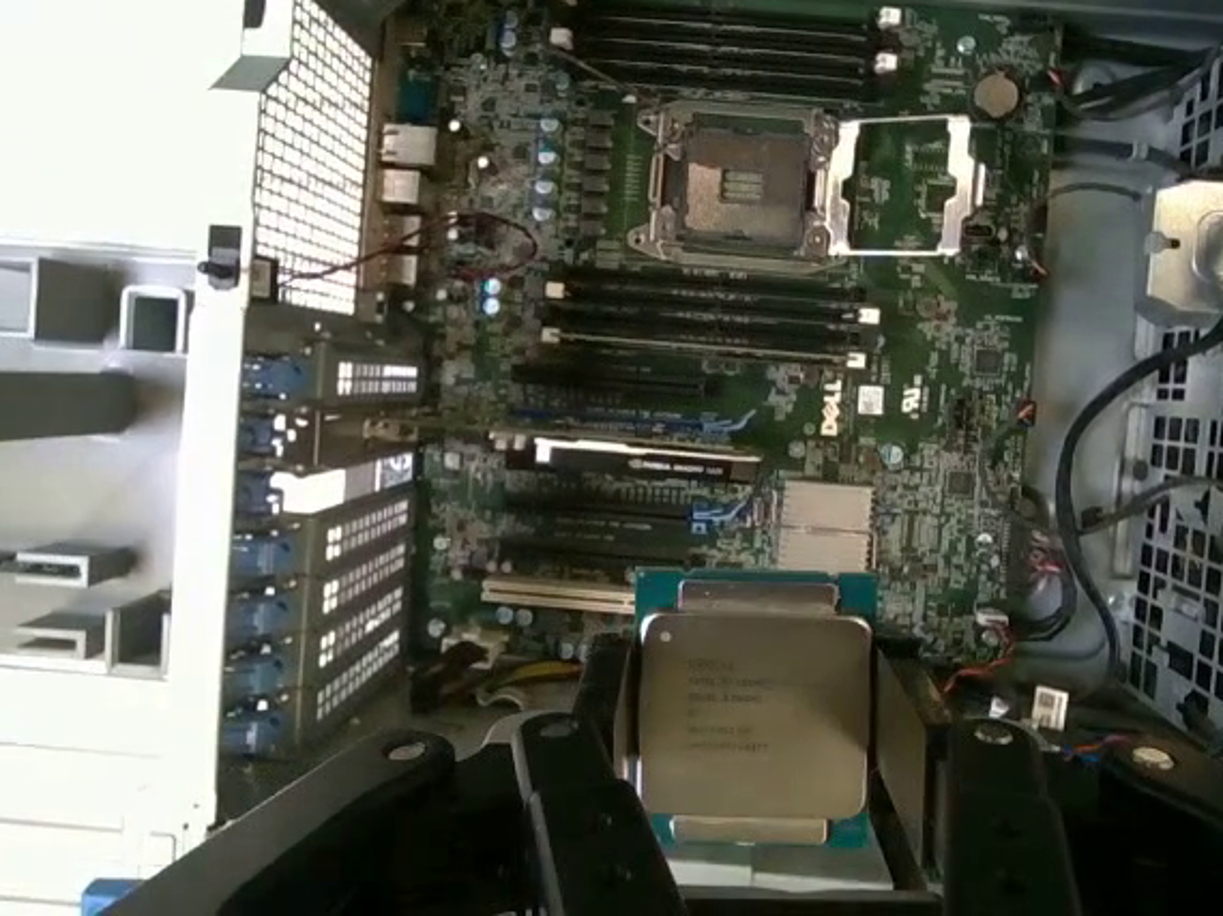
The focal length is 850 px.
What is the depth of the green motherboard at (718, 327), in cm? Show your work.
True size ≈ 29.4 cm
Endpoints: (411, 311), (1033, 345)
Size in the image = √((1033 − 411)² + (345 − 311)²) = 623 px
Depth = focal length × true size / size in the image = 850 × 29.4 / 623 = 40.1 cm
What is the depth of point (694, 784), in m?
0.16
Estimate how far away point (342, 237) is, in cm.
34.5
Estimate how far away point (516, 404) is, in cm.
40.2
